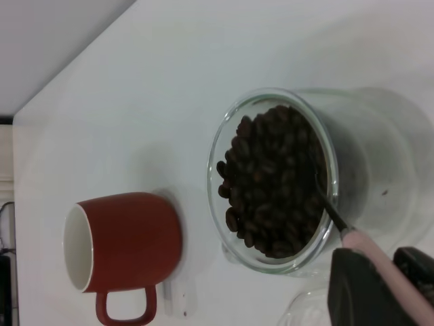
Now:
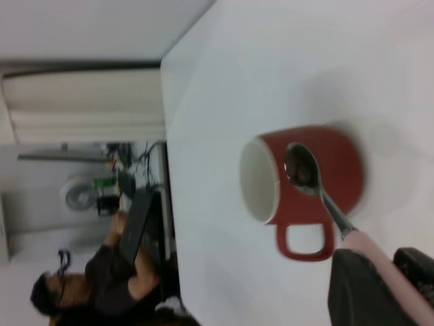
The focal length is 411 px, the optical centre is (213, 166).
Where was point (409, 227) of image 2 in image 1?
[215, 288]
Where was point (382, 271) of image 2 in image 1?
on the gripper
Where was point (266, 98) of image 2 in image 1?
[107, 163]
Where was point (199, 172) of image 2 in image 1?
[45, 236]
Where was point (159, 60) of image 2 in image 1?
[12, 115]
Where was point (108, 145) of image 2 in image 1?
out of view
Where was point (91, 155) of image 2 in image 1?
out of view
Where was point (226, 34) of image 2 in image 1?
[74, 99]
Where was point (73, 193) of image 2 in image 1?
out of view
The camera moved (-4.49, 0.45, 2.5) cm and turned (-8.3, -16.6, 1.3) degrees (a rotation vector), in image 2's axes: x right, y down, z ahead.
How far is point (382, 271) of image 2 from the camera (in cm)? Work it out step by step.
In image 1: it moves with the camera, so can't triangulate
Depth by eye ≈ 12.3 cm
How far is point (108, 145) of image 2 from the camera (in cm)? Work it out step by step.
In image 1: out of view, so can't triangulate
Depth by eye ≈ 223.6 cm
